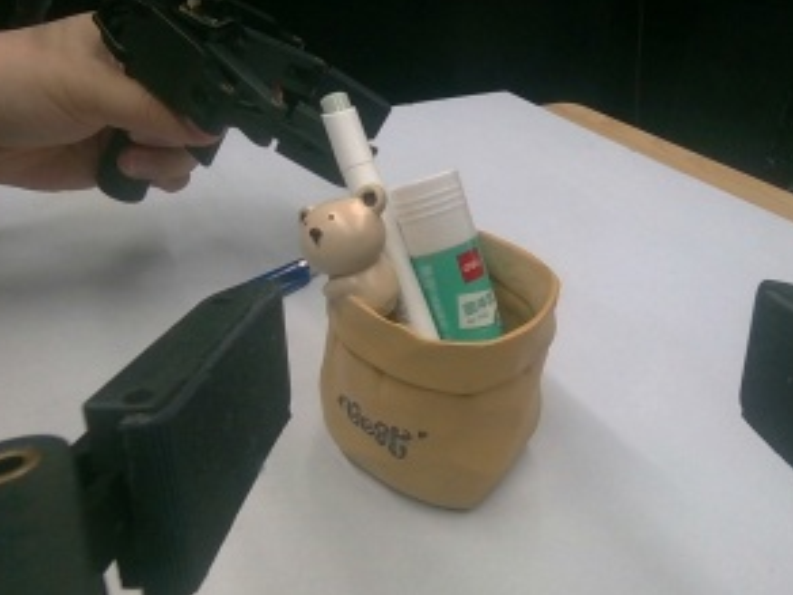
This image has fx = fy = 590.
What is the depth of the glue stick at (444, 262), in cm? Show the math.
Actual size ≈ 2.3 cm
Edge pixels: (416, 271), (478, 252)
Size in the image = √((478 − 416)² + (271 − 252)²) = 65 px
Depth = focal length × actual size ÷ size in the image = 590 × 2.3 ÷ 65 = 20.9 cm
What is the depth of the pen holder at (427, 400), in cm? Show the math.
Actual size ≈ 7.2 cm
Edge pixels: (328, 344), (539, 384)
Size in the image = √((539 − 328)² + (384 − 344)²) = 215 px
Depth = focal length × actual size ÷ size in the image = 590 × 7.2 ÷ 215 = 19.8 cm
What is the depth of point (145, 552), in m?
0.06
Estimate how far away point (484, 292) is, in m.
0.21
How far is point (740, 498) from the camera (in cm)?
22.0
